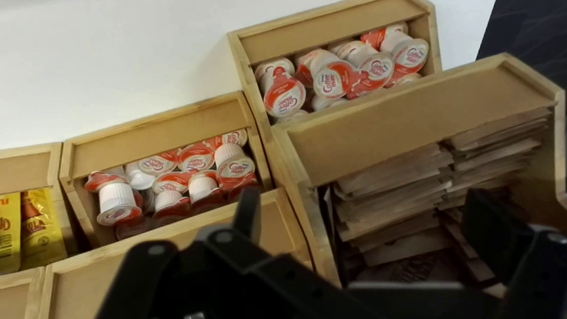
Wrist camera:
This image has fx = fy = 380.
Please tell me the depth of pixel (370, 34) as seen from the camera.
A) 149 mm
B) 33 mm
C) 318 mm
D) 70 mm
C) 318 mm
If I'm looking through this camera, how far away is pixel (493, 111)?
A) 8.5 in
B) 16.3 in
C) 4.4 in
A) 8.5 in
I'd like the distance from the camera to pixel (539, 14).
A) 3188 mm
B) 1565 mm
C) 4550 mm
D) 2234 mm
B) 1565 mm
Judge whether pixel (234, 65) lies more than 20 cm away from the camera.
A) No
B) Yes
B) Yes
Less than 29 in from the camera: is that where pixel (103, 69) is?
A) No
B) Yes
B) Yes
